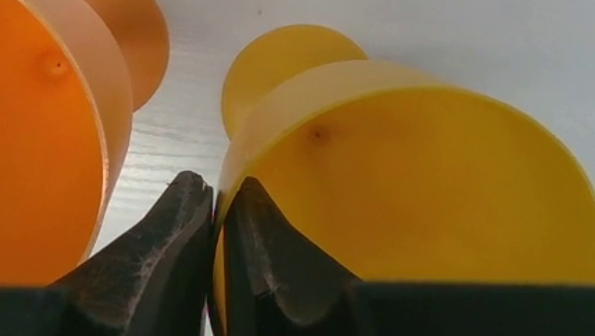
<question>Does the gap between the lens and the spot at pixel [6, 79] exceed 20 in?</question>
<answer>No</answer>
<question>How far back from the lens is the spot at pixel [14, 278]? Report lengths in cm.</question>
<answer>13.4 cm</answer>
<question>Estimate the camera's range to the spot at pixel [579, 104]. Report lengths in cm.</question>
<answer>30.2 cm</answer>
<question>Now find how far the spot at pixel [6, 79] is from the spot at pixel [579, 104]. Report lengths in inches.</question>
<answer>10.1 in</answer>
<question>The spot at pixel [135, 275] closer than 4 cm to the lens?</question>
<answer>No</answer>
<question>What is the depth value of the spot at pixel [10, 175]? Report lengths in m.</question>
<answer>0.168 m</answer>
